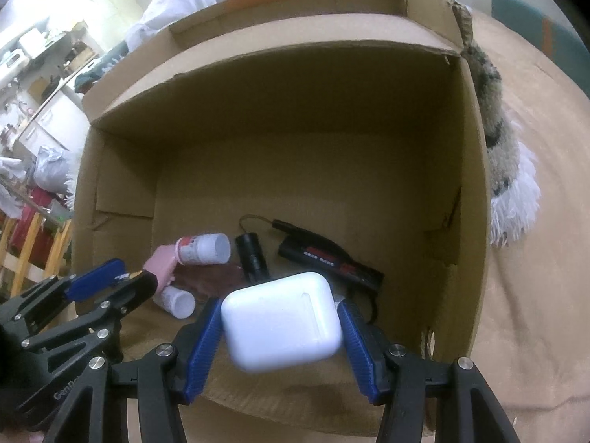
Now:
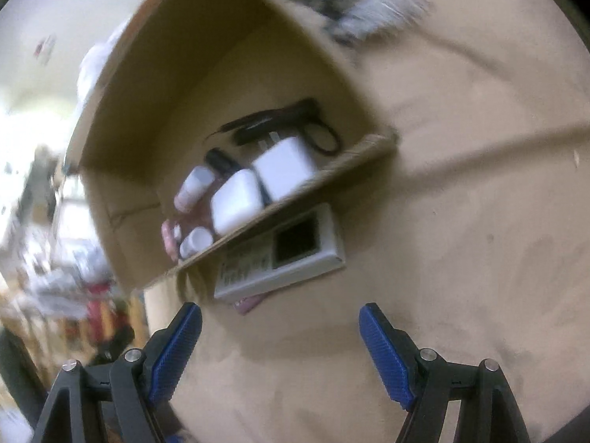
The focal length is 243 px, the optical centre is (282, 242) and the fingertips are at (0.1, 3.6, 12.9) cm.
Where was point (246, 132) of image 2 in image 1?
[297, 252]
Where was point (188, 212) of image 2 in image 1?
[183, 265]
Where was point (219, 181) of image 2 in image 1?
[237, 269]
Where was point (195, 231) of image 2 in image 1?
[183, 294]
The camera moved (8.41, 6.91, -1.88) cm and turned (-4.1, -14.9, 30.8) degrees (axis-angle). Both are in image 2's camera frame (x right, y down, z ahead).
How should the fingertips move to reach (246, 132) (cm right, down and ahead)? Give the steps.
In image 1: (297, 252)
Lens distortion: small
With the camera's turn undone = (297, 252) rotated by (4.1, 14.9, -30.8) degrees = (358, 209)
Parallax in x = 358 - 246 = 112 px
Pixels from centre = 358 - 282 = 76 px
Depth = (focal length · move right - pixels from centre · move ahead) / parallax = (243 · 8.41 - 76 · (-1.88)) / 112 = (2043.63 - (-142.88)) / 112 = 2186.51 / 112 = 19.5 cm
Right of the camera ≈ -3.1 cm
Down from the camera ≈ -9.6 cm
Offset = (right, down, depth) - fingertips = (-3.1, -9.6, 19.5) - (0.1, 3.6, 12.9) = (-3.2, -13.2, 6.6) cm
Between the fingers? no
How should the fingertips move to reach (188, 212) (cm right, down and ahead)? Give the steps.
In image 1: (183, 265)
Lens distortion: small
With the camera's turn undone = (183, 265) rotated by (4.1, 14.9, -30.8) degrees = (268, 276)
Parallax in x = 268 - 188 = 80 px
Pixels from centre = 268 - 282 = -14 px
Depth = (focal length · move right - pixels from centre · move ahead) / parallax = (243 · 8.41 - (-14) · (-1.88)) / 80 = (2043.63 - 26.32) / 80 = 2017.31 / 80 = 25.2 cm
Right of the camera ≈ -10.3 cm
Down from the camera ≈ -3.3 cm
Offset = (right, down, depth) - fingertips = (-10.3, -3.3, 25.2) - (0.1, 3.6, 12.9) = (-10.4, -6.9, 12.3) cm
Between the fingers? no
